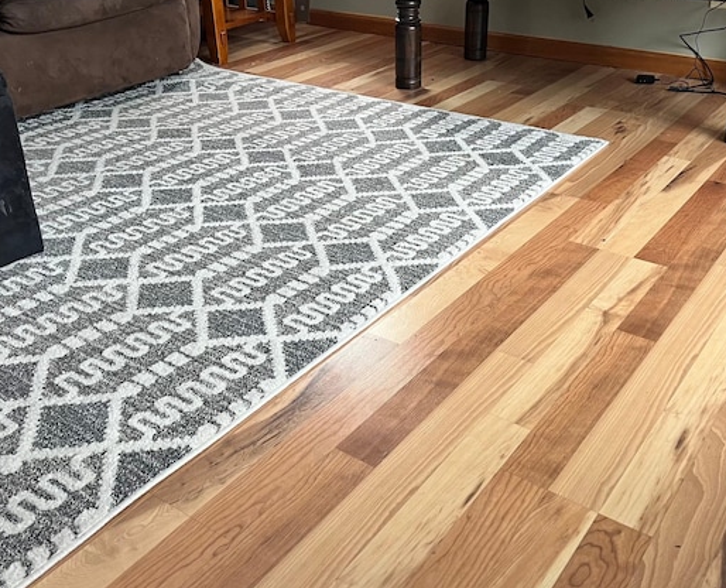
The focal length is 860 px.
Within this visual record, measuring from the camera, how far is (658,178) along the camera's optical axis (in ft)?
7.85

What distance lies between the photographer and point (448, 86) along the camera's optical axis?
128 inches

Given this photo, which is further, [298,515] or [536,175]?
[536,175]

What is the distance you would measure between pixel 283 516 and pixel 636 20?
2.79 meters

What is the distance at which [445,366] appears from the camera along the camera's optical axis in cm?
158

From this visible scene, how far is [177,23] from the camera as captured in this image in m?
3.26

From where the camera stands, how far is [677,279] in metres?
1.86

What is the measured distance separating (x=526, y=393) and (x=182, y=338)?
0.66 meters

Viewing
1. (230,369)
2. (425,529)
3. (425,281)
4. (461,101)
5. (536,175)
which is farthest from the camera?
(461,101)

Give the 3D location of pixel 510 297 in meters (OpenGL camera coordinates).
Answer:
(0.31, -0.01, -1.81)

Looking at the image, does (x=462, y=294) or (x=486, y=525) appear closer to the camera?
(x=486, y=525)

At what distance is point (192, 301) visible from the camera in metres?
1.79

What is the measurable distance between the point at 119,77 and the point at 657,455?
8.13 ft

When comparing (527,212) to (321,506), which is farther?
(527,212)

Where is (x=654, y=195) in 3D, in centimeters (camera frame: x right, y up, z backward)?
(77, 26, -228)

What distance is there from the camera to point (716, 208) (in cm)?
219

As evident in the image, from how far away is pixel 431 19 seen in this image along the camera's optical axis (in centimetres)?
390

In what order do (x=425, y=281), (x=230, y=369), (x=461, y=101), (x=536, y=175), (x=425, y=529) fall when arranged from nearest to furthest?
(x=425, y=529) < (x=230, y=369) < (x=425, y=281) < (x=536, y=175) < (x=461, y=101)

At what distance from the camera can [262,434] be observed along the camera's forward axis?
4.63ft

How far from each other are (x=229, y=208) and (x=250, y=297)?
510 mm

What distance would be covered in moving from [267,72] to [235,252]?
1.74 metres

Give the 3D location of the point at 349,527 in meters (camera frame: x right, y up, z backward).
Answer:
(-0.02, -0.33, -1.22)

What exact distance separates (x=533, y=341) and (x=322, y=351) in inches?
15.9
